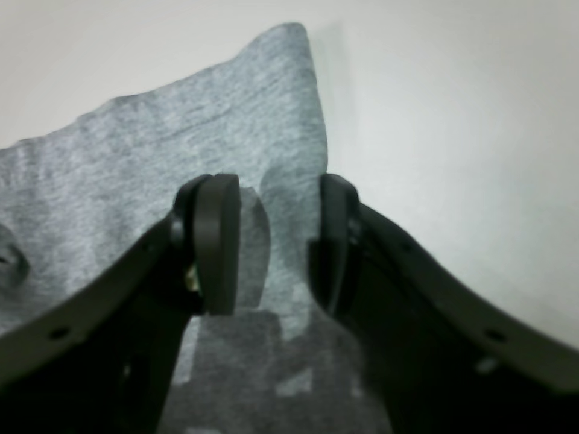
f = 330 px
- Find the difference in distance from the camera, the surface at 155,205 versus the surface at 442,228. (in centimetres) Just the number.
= 2.2
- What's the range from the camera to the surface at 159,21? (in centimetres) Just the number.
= 13.3
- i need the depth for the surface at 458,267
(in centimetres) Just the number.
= 10.3
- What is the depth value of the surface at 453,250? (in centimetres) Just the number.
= 10.3
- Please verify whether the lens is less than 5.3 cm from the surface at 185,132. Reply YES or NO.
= NO
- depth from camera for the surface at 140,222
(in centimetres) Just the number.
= 12.7
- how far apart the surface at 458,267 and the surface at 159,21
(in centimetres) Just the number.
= 14.4
